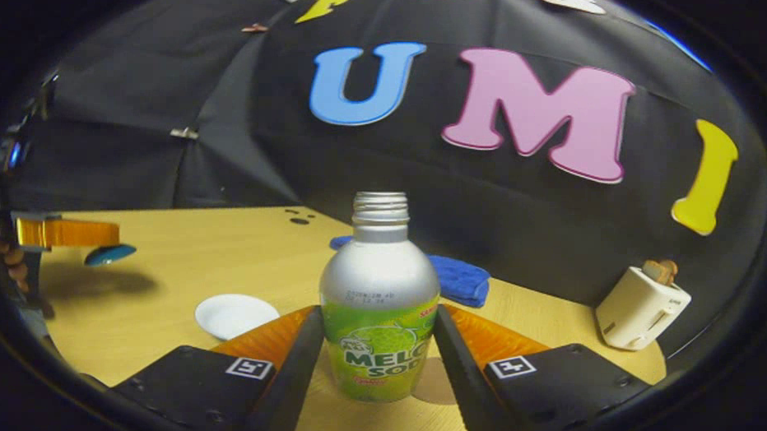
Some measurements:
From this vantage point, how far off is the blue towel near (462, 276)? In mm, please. Estimated at 465 millimetres.
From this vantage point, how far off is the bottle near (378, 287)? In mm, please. Estimated at 108 millimetres.
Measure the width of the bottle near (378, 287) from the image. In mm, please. I'd estimate 58 millimetres.
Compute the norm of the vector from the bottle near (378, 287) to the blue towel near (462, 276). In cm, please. Looks like 40.3 centimetres.
